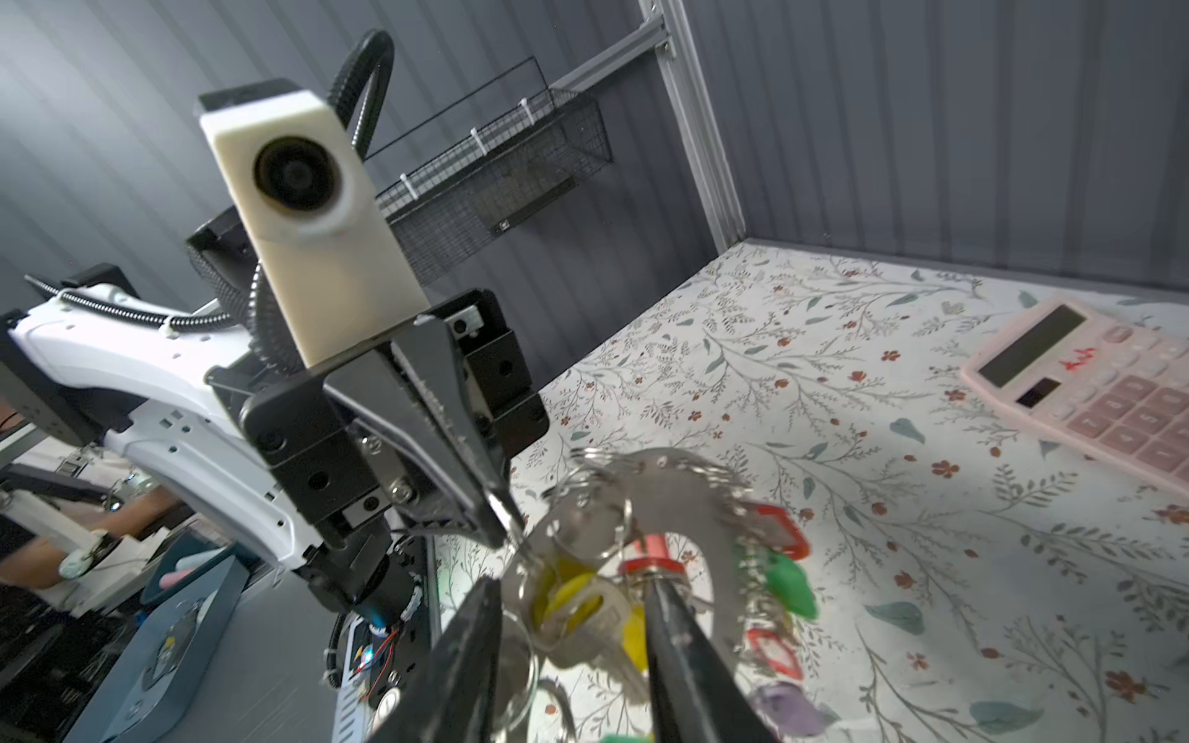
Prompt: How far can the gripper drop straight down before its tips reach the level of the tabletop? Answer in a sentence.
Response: The tips are 27.7 centimetres up.

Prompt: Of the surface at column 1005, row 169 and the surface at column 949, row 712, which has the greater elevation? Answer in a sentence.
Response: It's the surface at column 1005, row 169.

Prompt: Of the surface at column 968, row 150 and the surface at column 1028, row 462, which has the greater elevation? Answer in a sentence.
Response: It's the surface at column 968, row 150.

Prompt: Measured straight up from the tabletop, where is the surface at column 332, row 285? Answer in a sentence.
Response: It's 34.8 centimetres up.

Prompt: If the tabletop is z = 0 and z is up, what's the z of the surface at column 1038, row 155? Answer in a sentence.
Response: Its height is 10.5 centimetres.

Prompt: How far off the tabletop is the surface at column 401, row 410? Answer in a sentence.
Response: Its height is 31.4 centimetres.

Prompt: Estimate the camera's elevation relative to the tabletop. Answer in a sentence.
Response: The camera is at 35.8 centimetres.

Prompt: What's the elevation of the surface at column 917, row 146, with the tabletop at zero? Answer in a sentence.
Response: Its height is 12.5 centimetres.

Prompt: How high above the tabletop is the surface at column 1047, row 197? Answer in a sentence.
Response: It's 6.5 centimetres up.

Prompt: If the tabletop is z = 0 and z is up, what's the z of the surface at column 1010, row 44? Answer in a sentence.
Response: Its height is 20.4 centimetres.

